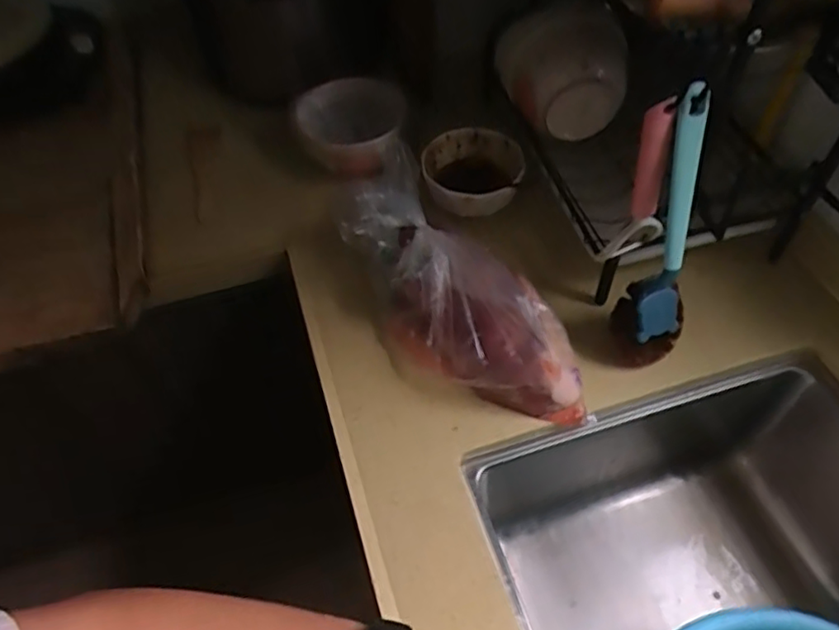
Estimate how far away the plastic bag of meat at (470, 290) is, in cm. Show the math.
Endpoints: (348, 183), (565, 423)
Actual span ≈ 35.2 cm
Span in the image = √((565 - 348)² + (423 - 183)²) = 324 px
Focal length ≈ 620 px
Distance from the camera = focal length × actual span / span in the image = 620 × 35.2 / 324 = 67.4 cm
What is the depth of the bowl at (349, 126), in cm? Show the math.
Endpoints: (291, 115), (406, 115)
Actual span ≈ 15.8 cm
Span in the image = 406 - 291 = 115 px
Distance from the camera = focal length × actual span / span in the image = 620 × 15.8 / 115 = 85.2 cm
